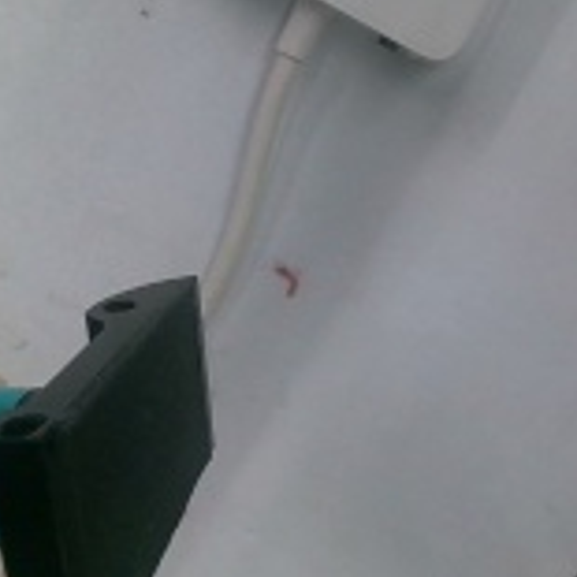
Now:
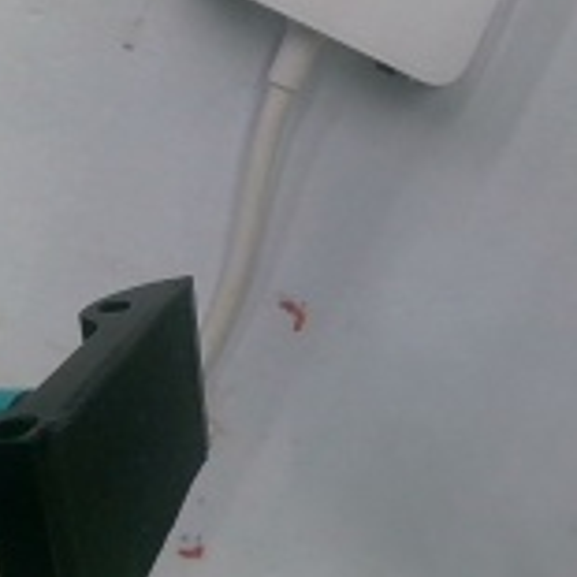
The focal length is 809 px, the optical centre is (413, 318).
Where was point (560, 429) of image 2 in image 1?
[540, 406]
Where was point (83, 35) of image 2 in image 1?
[103, 0]
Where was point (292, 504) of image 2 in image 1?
[277, 468]
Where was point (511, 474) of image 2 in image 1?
[492, 449]
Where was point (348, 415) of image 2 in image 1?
[335, 381]
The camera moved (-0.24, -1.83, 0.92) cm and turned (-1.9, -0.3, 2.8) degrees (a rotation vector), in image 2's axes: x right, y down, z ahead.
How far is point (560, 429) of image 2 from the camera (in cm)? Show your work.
In image 1: (540, 406)
Lens distortion: small
Without the rotation = (540, 406) rotated by (1.9, 0.3, -2.8) degrees = (547, 373)
Shift in y = 373 - 429 = -56 px
Pixels from centre = 373 - 318 = 55 px
Depth = (focal length × move down - pixels from centre × move ahead) / shift = (809 × (-1.83) - 55 × 0.92) / (-56) = (-1480.47 - 50.6) / (-56) = -1531.07 / (-56) = 27.3 cm
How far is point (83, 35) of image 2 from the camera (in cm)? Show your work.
In image 1: (103, 0)
Lens distortion: small
Without the rotation = (103, 0) rotated by (1.9, 0.3, -2.8) degrees = (88, -15)
Shift in y = -15 - 35 = -50 px
Pixels from centre = -15 - 318 = -333 px
Depth = (focal length × move down - pixels from centre × move ahead) / shift = (809 × (-1.83) - (-333) × 0.92) / (-50) = (-1480.47 - (-306.36)) / (-50) = -1174.11 / (-50) = 23.5 cm
